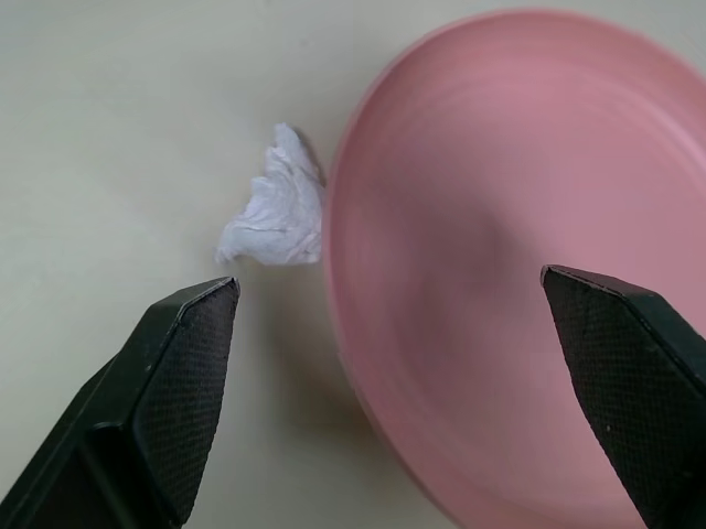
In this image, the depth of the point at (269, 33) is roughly 16.6 centimetres.
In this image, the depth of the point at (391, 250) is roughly 14.0 centimetres.
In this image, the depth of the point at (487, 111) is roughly 16.7 centimetres.
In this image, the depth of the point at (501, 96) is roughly 17.0 centimetres.
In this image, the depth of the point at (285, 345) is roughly 12.6 centimetres.
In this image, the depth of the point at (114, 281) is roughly 12.9 centimetres.
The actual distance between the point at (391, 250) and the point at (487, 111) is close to 7.3 centimetres.
